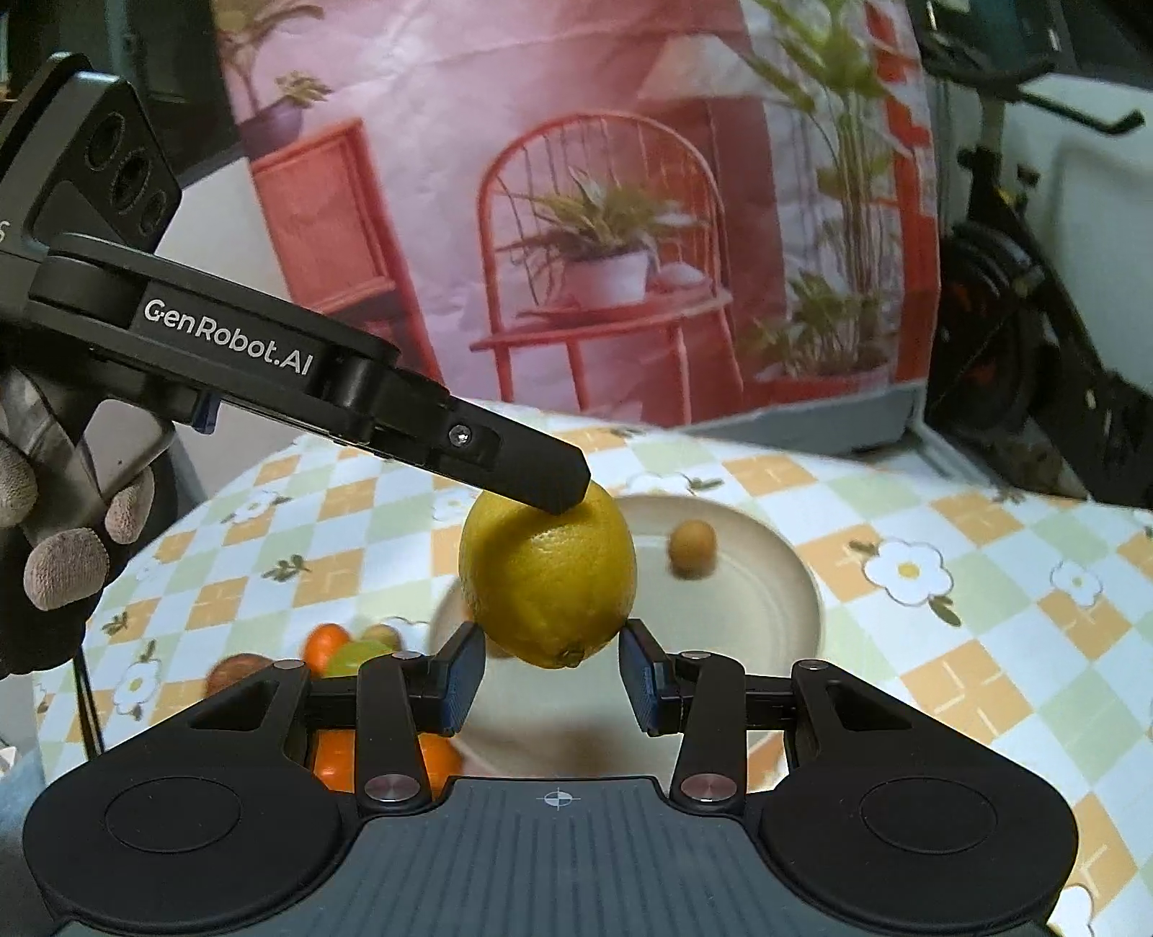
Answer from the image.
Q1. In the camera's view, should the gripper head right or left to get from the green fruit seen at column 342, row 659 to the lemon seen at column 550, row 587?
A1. right

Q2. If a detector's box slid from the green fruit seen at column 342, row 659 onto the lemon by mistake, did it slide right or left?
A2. right

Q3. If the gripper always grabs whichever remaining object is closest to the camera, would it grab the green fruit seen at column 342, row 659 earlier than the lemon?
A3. no

